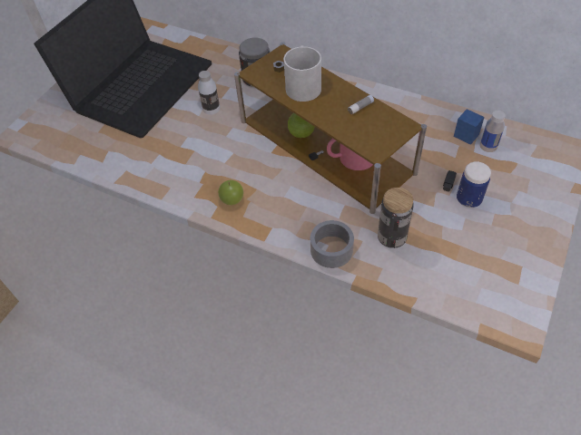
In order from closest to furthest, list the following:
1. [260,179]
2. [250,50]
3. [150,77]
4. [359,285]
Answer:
[359,285] < [260,179] < [250,50] < [150,77]

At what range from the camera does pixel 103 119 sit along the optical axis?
159.4cm

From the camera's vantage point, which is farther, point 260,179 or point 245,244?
point 260,179

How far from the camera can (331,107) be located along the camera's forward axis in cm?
136.5

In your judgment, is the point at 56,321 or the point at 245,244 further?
the point at 56,321

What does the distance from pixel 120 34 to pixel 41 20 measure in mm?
644

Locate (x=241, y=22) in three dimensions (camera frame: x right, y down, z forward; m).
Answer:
(-0.170, -0.683, 2.048)

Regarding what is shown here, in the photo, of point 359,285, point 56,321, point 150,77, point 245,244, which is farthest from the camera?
point 56,321

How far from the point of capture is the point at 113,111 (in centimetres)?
160.8

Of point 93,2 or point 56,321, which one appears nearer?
point 93,2

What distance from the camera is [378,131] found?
1.31m

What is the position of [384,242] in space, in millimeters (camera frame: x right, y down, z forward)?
(209, 56, 1305)

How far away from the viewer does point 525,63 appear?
1677 millimetres

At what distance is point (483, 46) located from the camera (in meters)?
1.70

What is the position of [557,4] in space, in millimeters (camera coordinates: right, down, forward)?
(688, -548, 1511)

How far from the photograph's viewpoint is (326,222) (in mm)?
1308

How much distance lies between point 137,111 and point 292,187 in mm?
505

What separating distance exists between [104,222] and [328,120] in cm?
139.6

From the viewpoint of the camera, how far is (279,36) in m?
2.02

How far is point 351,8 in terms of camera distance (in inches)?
70.96

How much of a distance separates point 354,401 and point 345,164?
879 mm

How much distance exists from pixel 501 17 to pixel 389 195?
0.73 m

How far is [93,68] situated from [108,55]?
66 mm
